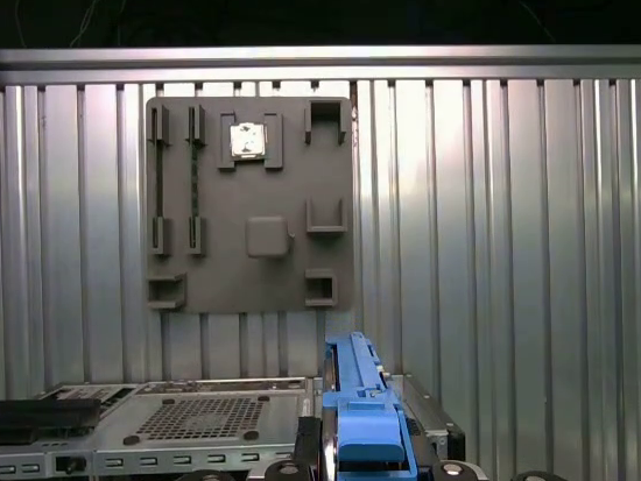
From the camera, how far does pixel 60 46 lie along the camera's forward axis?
4.347 ft

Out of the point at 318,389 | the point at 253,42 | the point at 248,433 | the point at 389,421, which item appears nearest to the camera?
the point at 389,421

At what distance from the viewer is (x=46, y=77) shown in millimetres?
475

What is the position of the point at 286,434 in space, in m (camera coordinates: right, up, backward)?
(-0.024, -0.134, -0.313)

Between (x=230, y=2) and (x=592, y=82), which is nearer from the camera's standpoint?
(x=592, y=82)

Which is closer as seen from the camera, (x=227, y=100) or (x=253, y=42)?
(x=227, y=100)

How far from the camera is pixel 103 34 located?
132.4 cm

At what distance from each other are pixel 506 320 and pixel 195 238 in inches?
12.85

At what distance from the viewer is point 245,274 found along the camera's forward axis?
46.4 centimetres

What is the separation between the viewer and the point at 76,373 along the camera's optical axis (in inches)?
18.30

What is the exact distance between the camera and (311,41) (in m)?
1.322

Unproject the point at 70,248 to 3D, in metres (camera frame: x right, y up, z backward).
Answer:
(-0.253, -0.009, -0.470)

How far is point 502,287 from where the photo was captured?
0.473m

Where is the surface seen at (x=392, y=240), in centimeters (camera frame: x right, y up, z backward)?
(7.4, 0.0, -47.6)

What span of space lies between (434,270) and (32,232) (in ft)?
1.347

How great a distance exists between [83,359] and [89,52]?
12.27 inches

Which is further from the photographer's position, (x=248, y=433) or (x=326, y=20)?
(x=326, y=20)

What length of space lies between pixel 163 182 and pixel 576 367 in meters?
0.466

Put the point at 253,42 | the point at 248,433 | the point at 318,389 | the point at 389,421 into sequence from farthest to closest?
the point at 253,42
the point at 318,389
the point at 248,433
the point at 389,421

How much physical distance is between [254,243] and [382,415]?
21.4cm

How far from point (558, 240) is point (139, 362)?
0.452 meters

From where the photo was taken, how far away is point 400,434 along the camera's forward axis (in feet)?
0.402

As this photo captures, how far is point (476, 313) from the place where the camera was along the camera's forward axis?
471 millimetres
